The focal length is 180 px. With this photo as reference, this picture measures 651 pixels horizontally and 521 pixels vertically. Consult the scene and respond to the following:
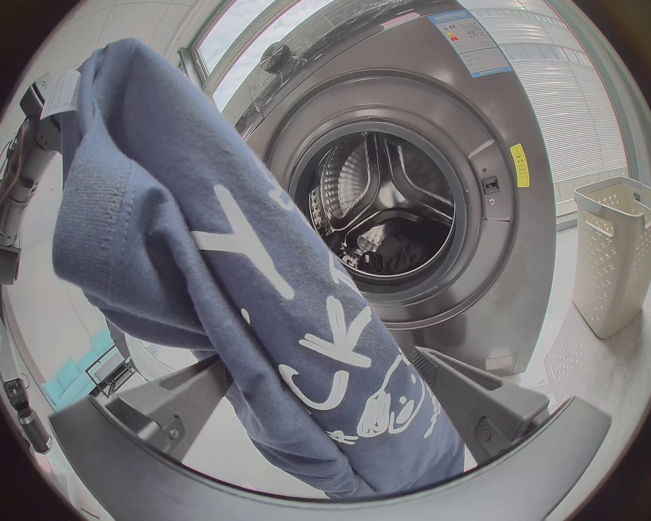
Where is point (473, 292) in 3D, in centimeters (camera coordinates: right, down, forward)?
(24.1, 5.5, 23.6)

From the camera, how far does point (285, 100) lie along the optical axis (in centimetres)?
22.6

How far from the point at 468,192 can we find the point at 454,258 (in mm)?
99

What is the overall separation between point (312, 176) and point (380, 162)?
26.3 centimetres

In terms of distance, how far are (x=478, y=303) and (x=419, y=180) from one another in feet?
1.178

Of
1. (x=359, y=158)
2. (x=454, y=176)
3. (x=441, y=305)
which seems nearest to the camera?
(x=454, y=176)

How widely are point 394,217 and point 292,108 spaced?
0.409 meters

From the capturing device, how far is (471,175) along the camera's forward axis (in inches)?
6.90

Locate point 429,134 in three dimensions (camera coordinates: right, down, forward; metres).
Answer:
(0.132, -0.161, 0.178)

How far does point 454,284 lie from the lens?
249 mm

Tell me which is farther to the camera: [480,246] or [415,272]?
[415,272]

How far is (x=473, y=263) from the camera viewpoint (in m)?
0.219

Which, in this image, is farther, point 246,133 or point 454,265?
point 246,133

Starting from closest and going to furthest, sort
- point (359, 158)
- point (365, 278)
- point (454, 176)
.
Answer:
point (454, 176), point (365, 278), point (359, 158)

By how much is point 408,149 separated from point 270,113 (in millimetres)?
374

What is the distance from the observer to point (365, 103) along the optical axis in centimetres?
19.2

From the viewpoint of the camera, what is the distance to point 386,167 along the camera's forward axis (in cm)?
46.0

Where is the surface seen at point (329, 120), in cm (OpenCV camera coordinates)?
(0.3, -21.3, 22.7)

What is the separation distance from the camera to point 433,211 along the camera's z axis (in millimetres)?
458

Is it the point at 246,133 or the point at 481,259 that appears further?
the point at 246,133

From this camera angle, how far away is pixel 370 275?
40.5cm

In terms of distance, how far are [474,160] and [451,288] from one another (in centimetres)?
19.7

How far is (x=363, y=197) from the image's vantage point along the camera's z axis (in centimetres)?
53.7
